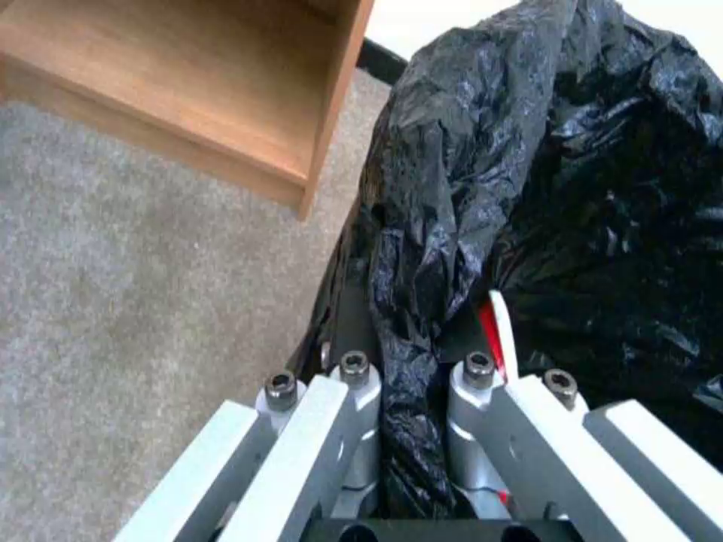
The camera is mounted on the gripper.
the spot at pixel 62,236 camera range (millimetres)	411
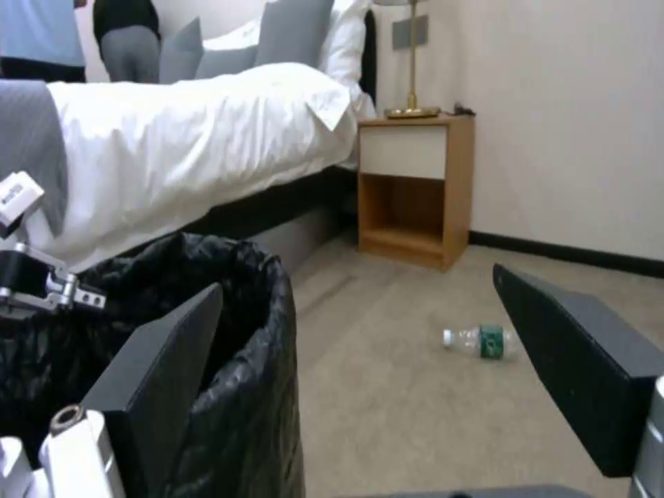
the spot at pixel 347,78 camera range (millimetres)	1538
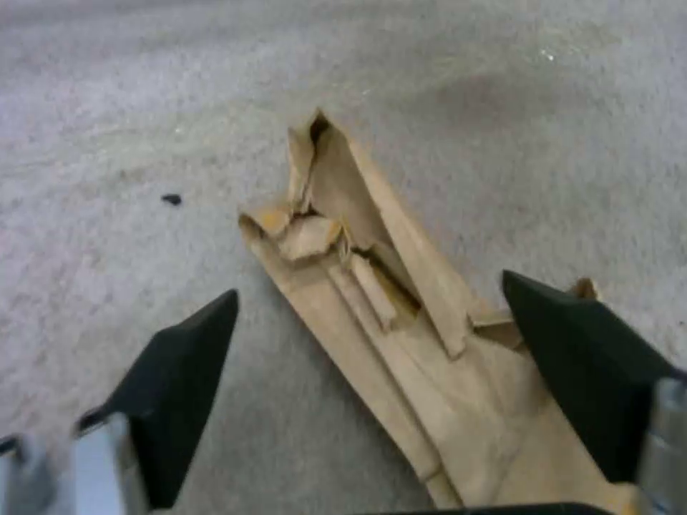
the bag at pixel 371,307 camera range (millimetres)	145
